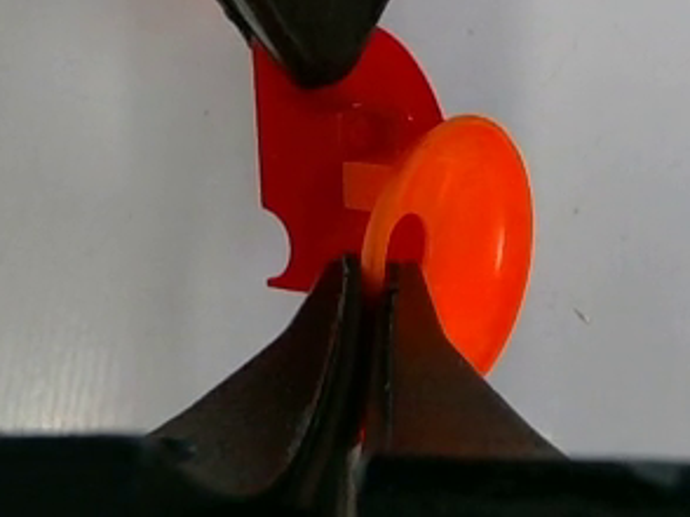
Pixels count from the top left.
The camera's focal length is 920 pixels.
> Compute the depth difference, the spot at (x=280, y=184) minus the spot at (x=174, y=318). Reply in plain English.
Something like -11.7 centimetres.
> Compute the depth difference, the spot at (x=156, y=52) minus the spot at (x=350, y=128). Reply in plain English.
Something like 12.6 centimetres.
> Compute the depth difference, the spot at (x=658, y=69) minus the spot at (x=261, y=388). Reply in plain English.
Something like 21.3 centimetres.
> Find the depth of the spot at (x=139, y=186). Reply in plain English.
The depth is 28.1 centimetres.
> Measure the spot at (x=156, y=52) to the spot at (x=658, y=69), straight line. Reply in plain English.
Around 16.8 centimetres, point to point.
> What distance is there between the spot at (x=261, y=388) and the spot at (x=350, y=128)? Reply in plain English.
Around 7.3 centimetres.
